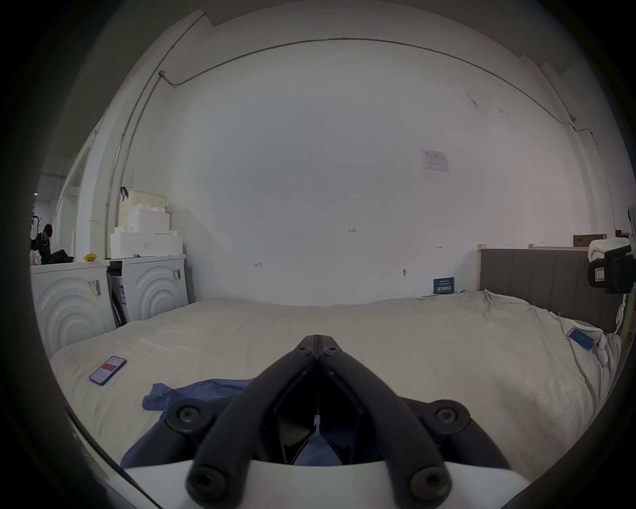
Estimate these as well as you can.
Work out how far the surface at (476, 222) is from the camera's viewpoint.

107 centimeters

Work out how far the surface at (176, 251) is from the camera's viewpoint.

117 centimeters

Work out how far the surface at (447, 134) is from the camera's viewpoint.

107 centimeters

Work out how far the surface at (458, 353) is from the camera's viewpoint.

43 centimeters

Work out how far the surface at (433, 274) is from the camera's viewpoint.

113 centimeters

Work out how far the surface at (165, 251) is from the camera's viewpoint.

104 centimeters

